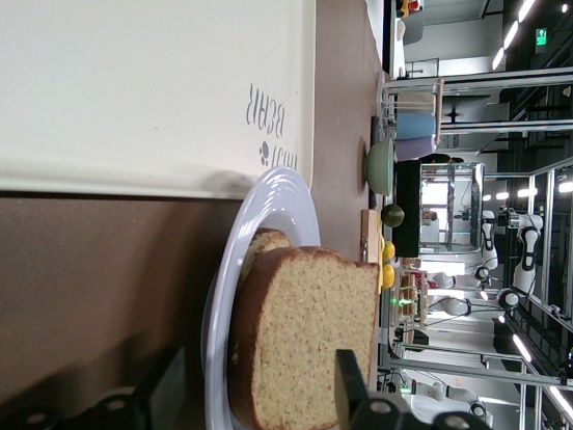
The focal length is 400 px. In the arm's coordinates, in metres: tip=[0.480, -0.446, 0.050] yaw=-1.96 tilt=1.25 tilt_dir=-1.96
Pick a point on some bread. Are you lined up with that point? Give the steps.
Bread: pixel (305, 301)
Going straight down, the gripper lands at: (205, 373)
Gap right in the image ≈ 0.075 m
Gap up in the image ≈ 0.014 m
Image right, in the arm's axes = (cos(yaw), sin(yaw)) = (cos(-1.96), sin(-1.96)) = (-0.379, -0.925)
Image up, in the arm's axes = (-sin(yaw), cos(yaw)) = (0.925, -0.379)
Move = gap right · image right + gap up · image up = 0.075 · (-0.379, -0.925) + 0.014 · (0.925, -0.379) = (-0.015, -0.075) m
Goal = tip + move = (0.480, -0.446) + (-0.015, -0.075) = (0.465, -0.521) m
Distance to move = √((-0.015)² + (-0.075)²) = 0.076 m
Lined up (within 0.02 m)? 0.076 ≥ 0.02, so no
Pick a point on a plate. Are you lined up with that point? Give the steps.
Plate: pixel (277, 203)
Going straight down, the gripper lands at: (205, 373)
Gap right in the image ≈ 0.108 m
Gap up in the image ≈ 0.070 m
Image right, in the arm's axes = (cos(yaw), sin(yaw)) = (cos(-1.96), sin(-1.96)) = (-0.379, -0.925)
Image up, in the arm's axes = (-sin(yaw), cos(yaw)) = (0.925, -0.379)
Move = gap right · image right + gap up · image up = 0.108 · (-0.379, -0.925) + 0.070 · (0.925, -0.379) = (0.024, -0.126) m
Goal = tip + move = (0.480, -0.446) + (0.024, -0.126) = (0.504, -0.572) m
Distance to move = √(0.024² + (-0.126)²) = 0.128 m
Lined up (within 0.02 m)? 0.128 ≥ 0.02, so no
